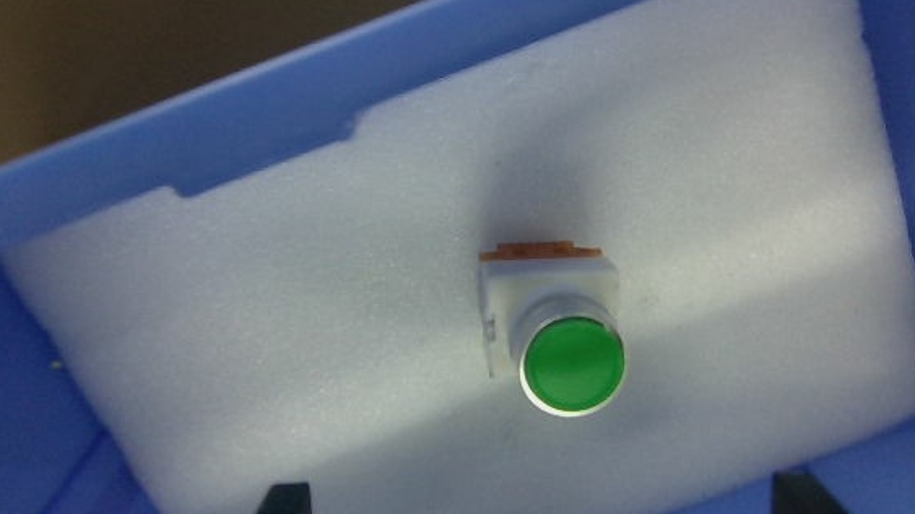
Prompt: What's the actual width across the button, in centimetres?
Response: 2.8cm

Prompt: Would you say the blue bin or the button is farther from the camera?
Response: the button

